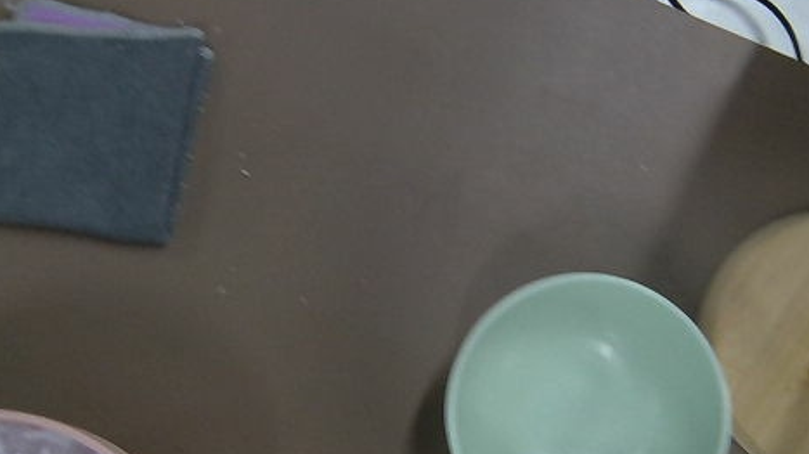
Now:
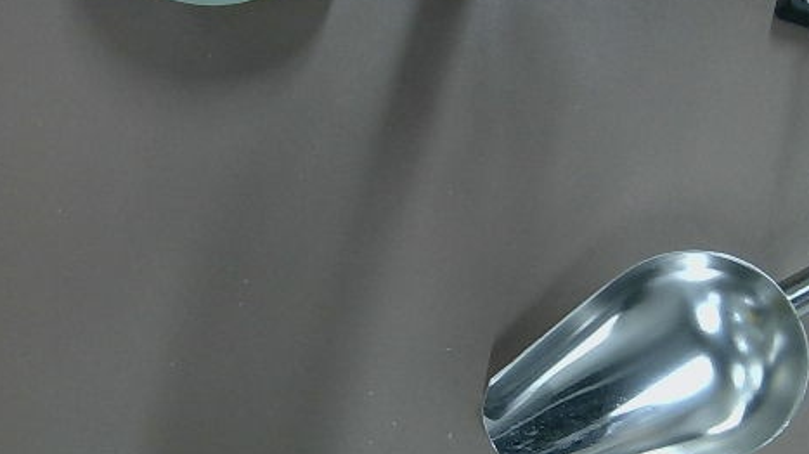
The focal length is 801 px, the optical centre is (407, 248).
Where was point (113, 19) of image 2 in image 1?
out of view
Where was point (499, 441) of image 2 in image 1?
out of view
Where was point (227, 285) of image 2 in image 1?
out of view
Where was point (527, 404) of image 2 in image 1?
out of view
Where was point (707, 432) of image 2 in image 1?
out of view
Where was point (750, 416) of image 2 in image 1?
out of view
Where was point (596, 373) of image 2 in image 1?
out of view
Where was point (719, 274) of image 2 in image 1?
out of view
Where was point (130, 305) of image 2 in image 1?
out of view
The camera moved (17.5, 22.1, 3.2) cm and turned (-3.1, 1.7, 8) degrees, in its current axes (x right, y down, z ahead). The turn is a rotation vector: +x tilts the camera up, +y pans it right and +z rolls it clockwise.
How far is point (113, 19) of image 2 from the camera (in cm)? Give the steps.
Match in image 1: out of view, so can't triangulate
Depth ≈ 40.6 cm
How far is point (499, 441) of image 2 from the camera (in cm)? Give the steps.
Match in image 1: out of view, so can't triangulate
Depth ≈ 38.6 cm
